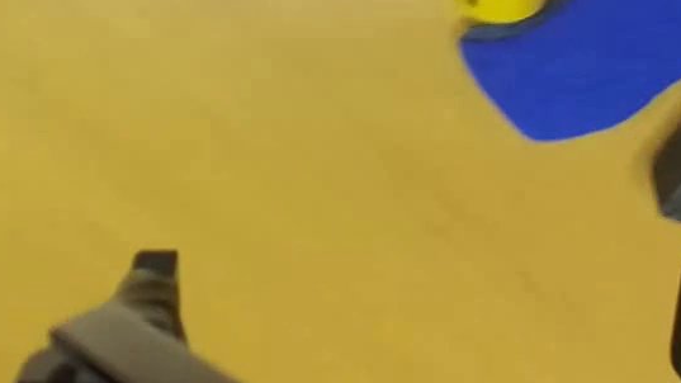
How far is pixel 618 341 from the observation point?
554 millimetres

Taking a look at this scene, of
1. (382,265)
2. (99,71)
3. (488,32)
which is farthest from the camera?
(382,265)

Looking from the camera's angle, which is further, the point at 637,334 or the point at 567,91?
the point at 637,334

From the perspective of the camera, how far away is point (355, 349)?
0.604 metres

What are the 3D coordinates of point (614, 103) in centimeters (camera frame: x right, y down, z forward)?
(11.1, -3.7, 39.3)

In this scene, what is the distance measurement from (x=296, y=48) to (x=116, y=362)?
32.7cm

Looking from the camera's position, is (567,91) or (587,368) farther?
(587,368)

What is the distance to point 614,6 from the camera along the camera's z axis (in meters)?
0.358

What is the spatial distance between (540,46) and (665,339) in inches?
9.51

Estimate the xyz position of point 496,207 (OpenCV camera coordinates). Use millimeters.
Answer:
(78, 8, 485)

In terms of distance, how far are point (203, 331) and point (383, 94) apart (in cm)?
25.3

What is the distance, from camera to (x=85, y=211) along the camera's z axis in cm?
53.7

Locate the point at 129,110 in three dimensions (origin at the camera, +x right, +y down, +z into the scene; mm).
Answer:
(-109, -42, 471)

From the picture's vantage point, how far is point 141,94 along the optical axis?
0.460 m

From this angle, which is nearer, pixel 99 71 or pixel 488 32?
pixel 488 32

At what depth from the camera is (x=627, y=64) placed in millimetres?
375

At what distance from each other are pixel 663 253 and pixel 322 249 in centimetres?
17.8

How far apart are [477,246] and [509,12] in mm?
186

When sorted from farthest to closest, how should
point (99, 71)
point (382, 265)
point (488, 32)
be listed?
point (382, 265), point (99, 71), point (488, 32)

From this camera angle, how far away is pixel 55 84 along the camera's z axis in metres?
0.464

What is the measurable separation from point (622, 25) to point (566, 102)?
0.045 meters

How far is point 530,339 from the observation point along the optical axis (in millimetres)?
565

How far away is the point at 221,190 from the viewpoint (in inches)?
19.93
